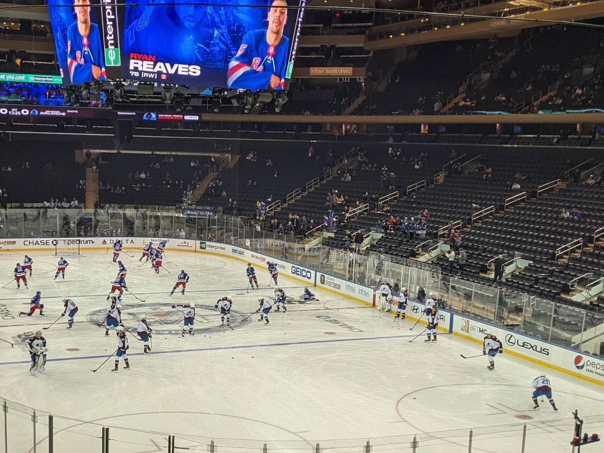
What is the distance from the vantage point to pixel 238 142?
45460mm

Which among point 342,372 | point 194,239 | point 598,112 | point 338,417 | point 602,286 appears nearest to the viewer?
point 338,417

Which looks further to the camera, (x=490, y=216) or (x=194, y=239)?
(x=194, y=239)

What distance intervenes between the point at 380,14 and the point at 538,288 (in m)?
30.4

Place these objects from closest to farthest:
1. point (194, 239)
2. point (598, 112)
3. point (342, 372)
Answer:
point (342, 372) → point (598, 112) → point (194, 239)

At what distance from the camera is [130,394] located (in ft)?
59.8

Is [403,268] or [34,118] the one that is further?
[34,118]

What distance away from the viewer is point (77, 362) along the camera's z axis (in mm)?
21108

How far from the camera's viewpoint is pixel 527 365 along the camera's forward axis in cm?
2311

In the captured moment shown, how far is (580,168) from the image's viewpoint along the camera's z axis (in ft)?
119

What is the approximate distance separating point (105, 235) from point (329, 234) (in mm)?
12931

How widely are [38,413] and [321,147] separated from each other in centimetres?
3684

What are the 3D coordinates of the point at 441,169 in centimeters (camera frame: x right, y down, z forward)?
(691, -277, 4246)

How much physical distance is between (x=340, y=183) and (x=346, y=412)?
27060 mm

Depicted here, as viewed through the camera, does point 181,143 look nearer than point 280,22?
No

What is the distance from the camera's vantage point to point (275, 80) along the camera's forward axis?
24044 mm

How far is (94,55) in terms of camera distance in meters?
22.1

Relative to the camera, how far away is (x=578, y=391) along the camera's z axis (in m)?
20.4

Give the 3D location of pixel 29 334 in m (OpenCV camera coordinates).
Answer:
(-8.26, 3.24, 24.20)

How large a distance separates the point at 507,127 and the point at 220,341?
25.2m

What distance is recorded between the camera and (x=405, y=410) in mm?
18136

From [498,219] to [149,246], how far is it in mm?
15965

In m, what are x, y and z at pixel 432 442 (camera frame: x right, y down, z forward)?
(1.85, 3.07, 11.75)
